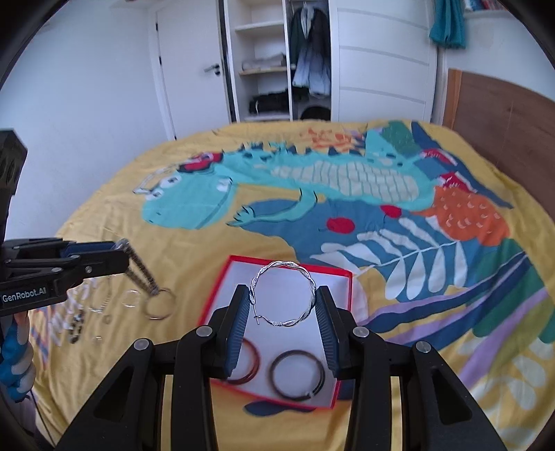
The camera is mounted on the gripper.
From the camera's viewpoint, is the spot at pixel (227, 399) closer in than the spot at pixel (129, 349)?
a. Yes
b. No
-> b
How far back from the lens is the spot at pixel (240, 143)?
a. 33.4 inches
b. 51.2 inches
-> a
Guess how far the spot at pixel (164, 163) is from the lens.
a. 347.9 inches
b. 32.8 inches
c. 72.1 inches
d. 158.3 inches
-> b
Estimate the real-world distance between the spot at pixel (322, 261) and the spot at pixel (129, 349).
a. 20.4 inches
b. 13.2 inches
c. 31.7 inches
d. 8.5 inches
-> b
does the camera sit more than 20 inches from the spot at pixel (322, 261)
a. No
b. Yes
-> a
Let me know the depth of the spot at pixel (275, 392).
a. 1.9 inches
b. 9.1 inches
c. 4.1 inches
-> b
